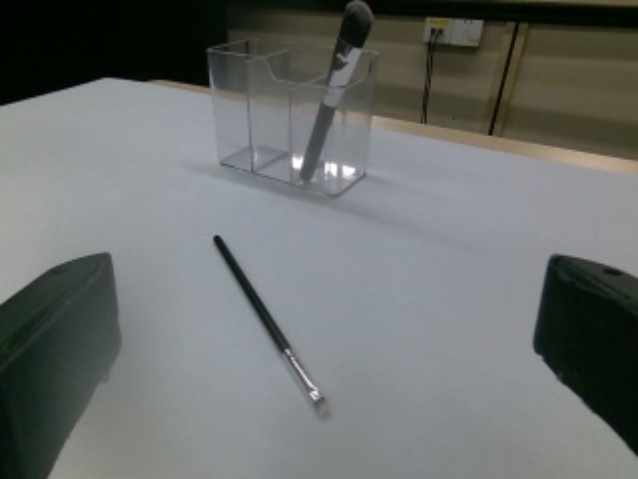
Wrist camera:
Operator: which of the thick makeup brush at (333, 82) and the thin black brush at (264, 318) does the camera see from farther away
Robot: thick makeup brush
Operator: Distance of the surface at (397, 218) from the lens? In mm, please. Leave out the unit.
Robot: 320
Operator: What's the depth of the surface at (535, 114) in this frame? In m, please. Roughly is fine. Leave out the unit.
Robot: 1.41
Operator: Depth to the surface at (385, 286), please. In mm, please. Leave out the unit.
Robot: 255
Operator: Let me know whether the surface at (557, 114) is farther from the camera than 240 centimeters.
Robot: No
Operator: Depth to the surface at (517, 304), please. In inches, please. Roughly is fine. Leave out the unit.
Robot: 10
